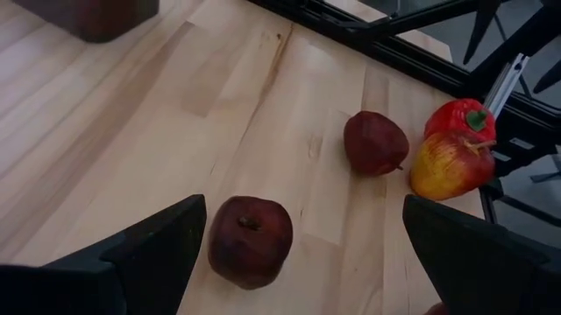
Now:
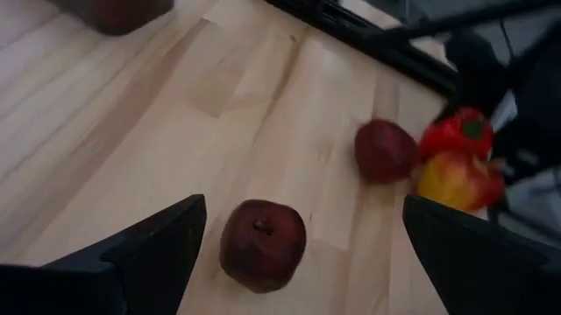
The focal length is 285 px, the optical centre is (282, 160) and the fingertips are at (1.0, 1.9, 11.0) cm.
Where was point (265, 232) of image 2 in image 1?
[250, 228]
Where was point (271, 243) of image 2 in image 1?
[257, 239]
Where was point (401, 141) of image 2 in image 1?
[389, 132]
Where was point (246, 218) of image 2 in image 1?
[231, 214]
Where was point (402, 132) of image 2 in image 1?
[391, 123]
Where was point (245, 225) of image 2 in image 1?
[230, 221]
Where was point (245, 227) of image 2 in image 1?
[230, 224]
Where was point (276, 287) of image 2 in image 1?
[263, 283]
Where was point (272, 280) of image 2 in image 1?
[258, 276]
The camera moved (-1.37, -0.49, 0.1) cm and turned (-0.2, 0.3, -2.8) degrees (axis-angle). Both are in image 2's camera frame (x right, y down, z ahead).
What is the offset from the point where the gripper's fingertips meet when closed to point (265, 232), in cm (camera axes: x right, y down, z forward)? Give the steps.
In image 1: (250, 228)
Lens distortion: small
Corrected for the turn = (250, 228) rotated by (0.2, -0.3, 2.8) degrees = (245, 225)
Parallax in x = 245 − 265 = -20 px
Pixels from centre = 245 − 282 = -37 px
Depth = (focal length × move right − pixels from centre × move ahead) / parallax = (285 × (-1.37) − (-37) × 0.1) / (-20) = (-390.45 − (-3.7)) / (-20) = -386.75 / (-20) = 19.3 cm
Right of the camera = (x − centre x) × depth / focal length = (265 − 282) × 19.3 / 285 = -1.2 cm
Down from the camera = (y − centre y) × depth / focal length = (232 − 160) × 19.3 / 285 = 4.9 cm
Offset = (right, down, depth) − fingertips = (-1.2, 4.9, 19.3) − (1.0, 1.9, 11.0) = (-2.2, 3.0, 8.3) cm
Is that point where the fingertips would close? no
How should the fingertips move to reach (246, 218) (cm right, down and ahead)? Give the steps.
In image 1: (231, 214)
Lens distortion: small
Corrected for the turn = (231, 214) rotated by (0.2, -0.3, 2.8) degrees = (227, 210)
Parallax in x = 227 − 246 = -19 px
Pixels from centre = 227 − 282 = -55 px
Depth = (focal length × move right − pixels from centre × move ahead) / parallax = (285 × (-1.37) − (-55) × 0.1) / (-19) = (-390.45 − (-5.5)) / (-19) = -384.95 / (-19) = 20.3 cm
Right of the camera = (x − centre x) × depth / focal length = (246 − 282) × 20.3 / 285 = -2.6 cm
Down from the camera = (y − centre y) × depth / focal length = (218 − 160) × 20.3 / 285 = 4.1 cm
Offset = (right, down, depth) − fingertips = (-2.6, 4.1, 20.3) − (1.0, 1.9, 11.0) = (-3.6, 2.2, 9.3) cm
Is that point where the fingertips would close? no
